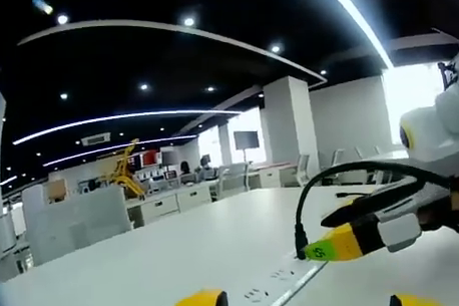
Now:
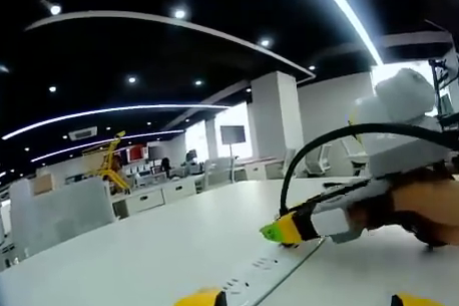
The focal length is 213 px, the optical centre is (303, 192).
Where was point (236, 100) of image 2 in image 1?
[248, 106]
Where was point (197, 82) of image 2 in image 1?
[209, 88]
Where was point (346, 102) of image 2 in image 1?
[358, 106]
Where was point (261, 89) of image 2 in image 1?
[273, 95]
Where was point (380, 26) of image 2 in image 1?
[389, 30]
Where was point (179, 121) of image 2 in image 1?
[192, 127]
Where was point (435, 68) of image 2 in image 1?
[445, 72]
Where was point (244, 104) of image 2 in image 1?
[256, 110]
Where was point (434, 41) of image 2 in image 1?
[443, 43]
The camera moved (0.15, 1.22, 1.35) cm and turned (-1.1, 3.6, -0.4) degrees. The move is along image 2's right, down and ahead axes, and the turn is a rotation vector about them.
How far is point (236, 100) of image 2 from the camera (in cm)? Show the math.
In image 1: (248, 106)
Lens distortion: too large to triangulate
Depth by eye ~ 524.3 cm
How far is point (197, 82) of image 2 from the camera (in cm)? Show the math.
In image 1: (209, 88)
Lens distortion: too large to triangulate
Depth by eye ~ 361.7 cm
